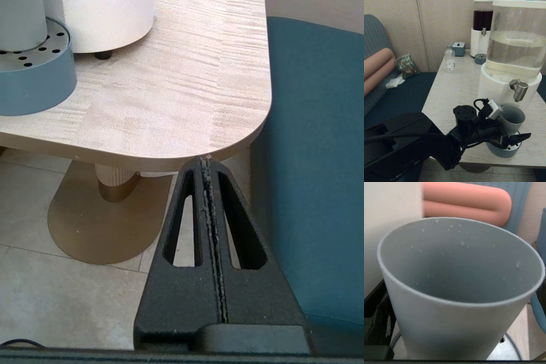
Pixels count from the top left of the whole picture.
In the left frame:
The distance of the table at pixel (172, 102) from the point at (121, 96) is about 54 mm.
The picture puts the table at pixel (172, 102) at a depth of 351 mm.
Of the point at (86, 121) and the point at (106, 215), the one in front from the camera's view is the point at (86, 121).
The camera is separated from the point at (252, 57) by 447 mm.
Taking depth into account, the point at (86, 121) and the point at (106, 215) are 772 mm apart.
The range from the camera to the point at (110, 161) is 294 mm.
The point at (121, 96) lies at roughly 346 mm from the camera.
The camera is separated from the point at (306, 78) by 1043 mm.
